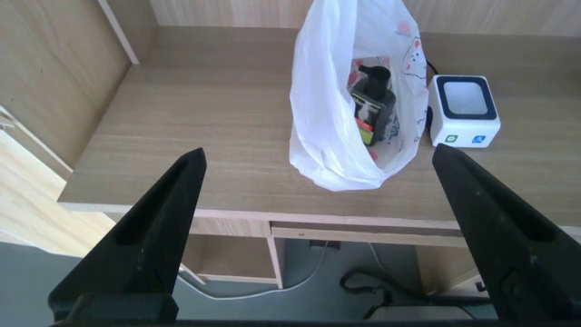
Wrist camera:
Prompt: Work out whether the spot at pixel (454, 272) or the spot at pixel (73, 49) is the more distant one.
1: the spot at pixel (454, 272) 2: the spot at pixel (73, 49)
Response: 1

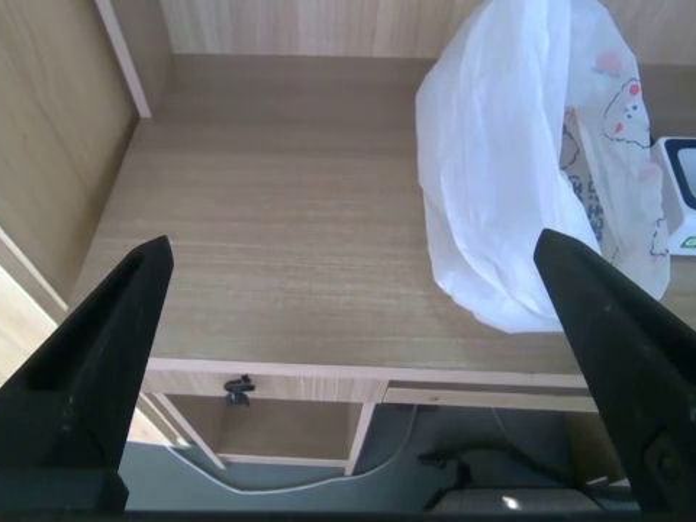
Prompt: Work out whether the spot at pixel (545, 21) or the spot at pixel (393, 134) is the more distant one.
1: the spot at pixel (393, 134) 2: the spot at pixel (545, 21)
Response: 1

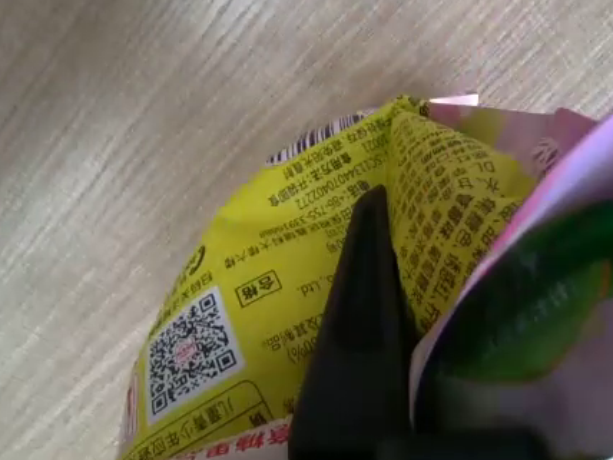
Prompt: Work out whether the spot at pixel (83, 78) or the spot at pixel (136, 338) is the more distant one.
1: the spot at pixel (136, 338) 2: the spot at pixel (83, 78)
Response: 1

